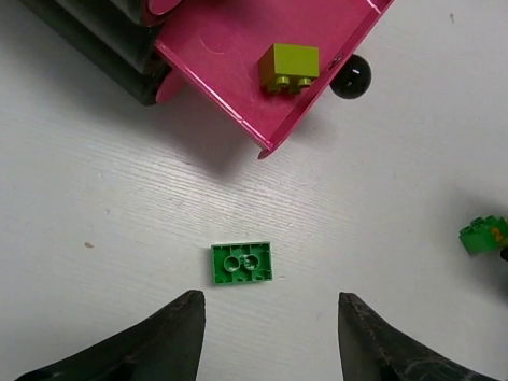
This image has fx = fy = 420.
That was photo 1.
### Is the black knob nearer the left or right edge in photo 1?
right

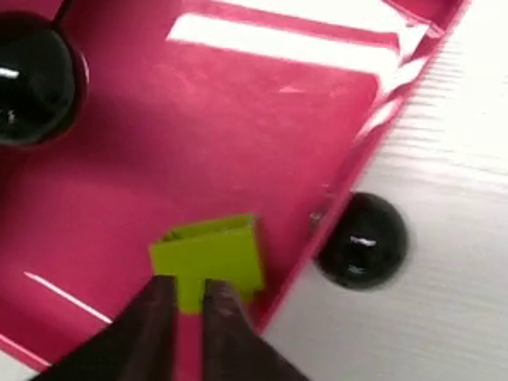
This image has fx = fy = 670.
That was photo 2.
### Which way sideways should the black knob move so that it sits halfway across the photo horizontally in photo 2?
left

